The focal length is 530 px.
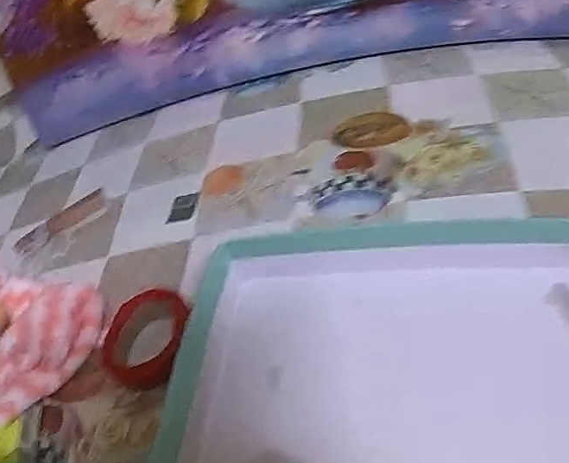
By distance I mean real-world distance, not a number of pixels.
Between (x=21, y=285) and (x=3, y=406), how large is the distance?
0.09 metres

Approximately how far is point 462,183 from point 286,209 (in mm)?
106

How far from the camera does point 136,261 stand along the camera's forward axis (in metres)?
0.34

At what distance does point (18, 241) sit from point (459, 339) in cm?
35.9

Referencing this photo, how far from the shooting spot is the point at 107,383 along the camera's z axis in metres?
0.28

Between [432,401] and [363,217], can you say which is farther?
[363,217]

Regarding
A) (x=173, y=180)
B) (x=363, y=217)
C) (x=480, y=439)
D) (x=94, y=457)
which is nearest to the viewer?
(x=480, y=439)

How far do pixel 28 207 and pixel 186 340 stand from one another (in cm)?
28.7

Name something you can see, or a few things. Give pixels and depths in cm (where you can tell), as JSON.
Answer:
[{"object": "red tape ring", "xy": [148, 339]}, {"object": "counter", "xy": [441, 89], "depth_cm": 36.2}]

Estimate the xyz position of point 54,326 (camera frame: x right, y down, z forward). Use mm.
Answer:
(-129, 50, 276)

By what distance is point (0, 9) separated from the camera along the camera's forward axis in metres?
0.43

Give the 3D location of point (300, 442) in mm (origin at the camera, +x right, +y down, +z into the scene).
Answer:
(8, 90, 216)

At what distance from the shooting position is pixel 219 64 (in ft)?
1.45

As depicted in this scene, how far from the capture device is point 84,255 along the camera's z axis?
14.31 inches

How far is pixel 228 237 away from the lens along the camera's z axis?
1.060ft

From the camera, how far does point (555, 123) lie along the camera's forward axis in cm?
30.7

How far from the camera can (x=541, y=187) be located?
27.7 centimetres

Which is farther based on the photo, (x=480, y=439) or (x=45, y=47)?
(x=45, y=47)
